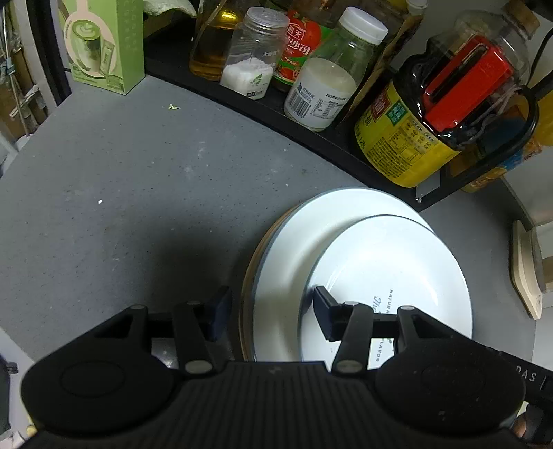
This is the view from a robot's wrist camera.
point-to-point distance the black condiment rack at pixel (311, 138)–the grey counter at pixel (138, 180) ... 16.5 cm
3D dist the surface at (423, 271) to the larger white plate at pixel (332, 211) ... 10.1 cm
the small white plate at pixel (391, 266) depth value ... 19.1 cm
